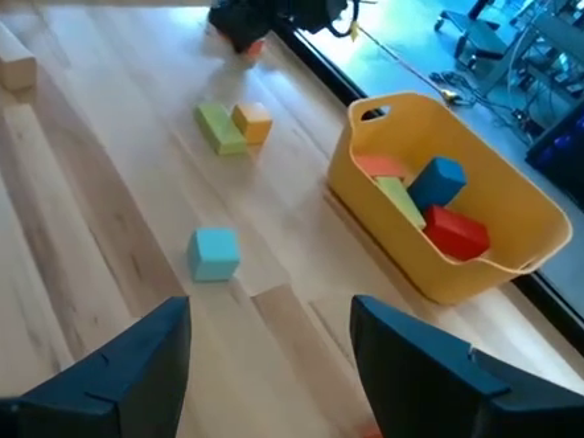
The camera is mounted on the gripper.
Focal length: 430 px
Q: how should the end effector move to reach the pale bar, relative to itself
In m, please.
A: 0.209 m left, 0.075 m up and 0.302 m forward
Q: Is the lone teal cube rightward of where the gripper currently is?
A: no
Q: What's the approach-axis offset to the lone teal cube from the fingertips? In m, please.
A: 0.187 m
